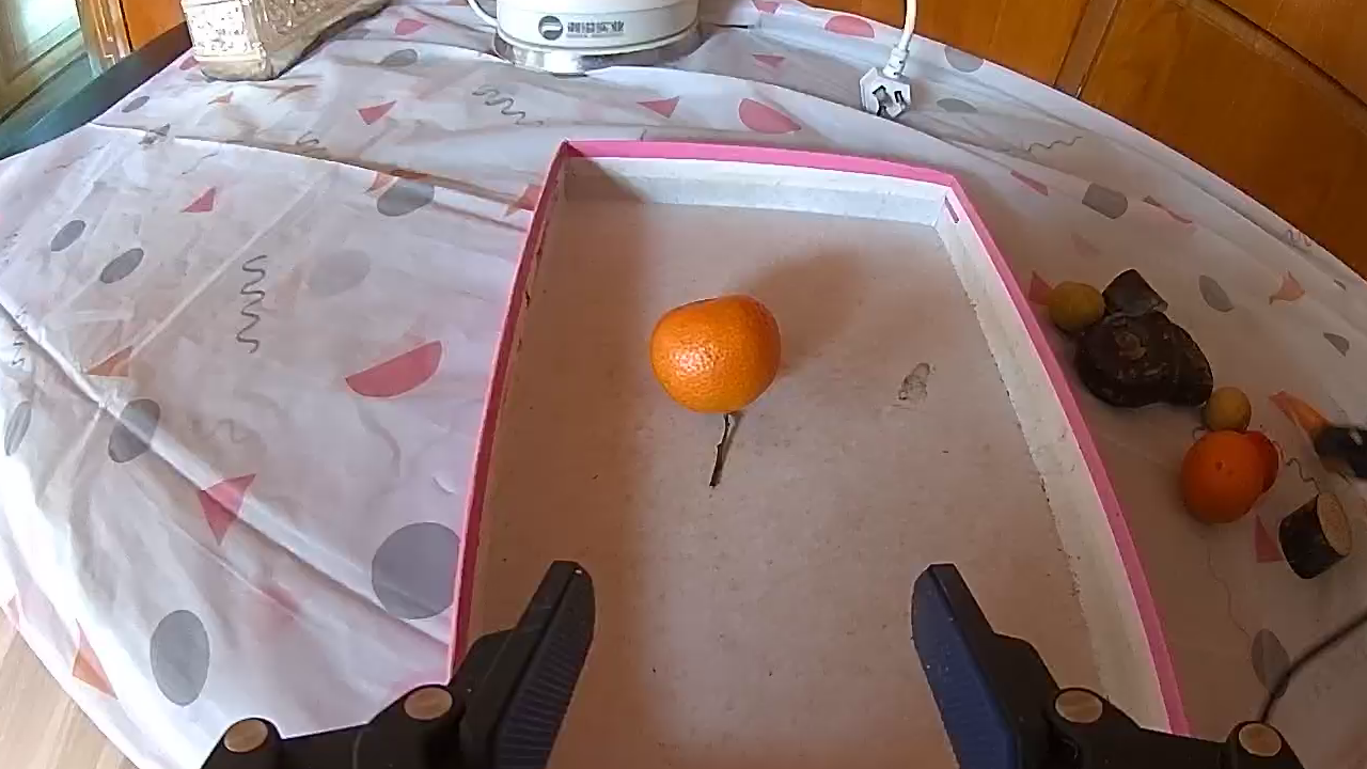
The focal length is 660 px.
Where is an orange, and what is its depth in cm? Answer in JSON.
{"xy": [717, 348], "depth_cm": 19.4}
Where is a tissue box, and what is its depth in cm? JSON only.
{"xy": [254, 11], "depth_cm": 32.1}
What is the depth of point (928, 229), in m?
0.307
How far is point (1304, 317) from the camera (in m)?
0.340
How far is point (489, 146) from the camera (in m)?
0.312
